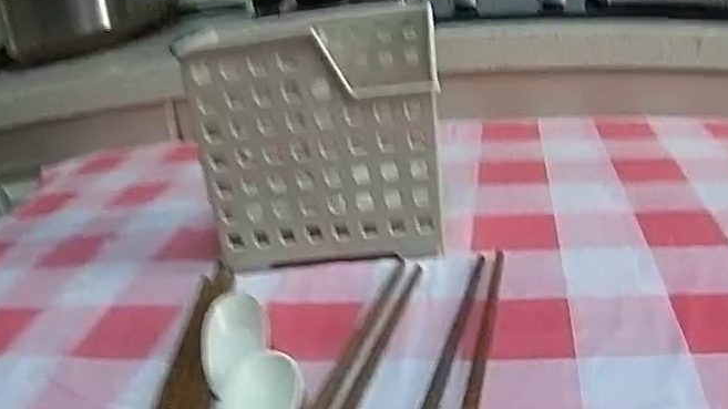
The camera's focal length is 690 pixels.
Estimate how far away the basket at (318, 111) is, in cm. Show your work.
Actual size ≈ 13.9 cm
Edge pixels: (200, 146), (435, 126)
Size in the image = √((435 − 200)² + (146 − 126)²) = 236 px
Depth = focal length × actual size / size in the image = 690 × 13.9 / 236 = 40.6 cm
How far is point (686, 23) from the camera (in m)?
0.658
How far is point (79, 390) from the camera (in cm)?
32.7
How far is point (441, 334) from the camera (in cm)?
35.0
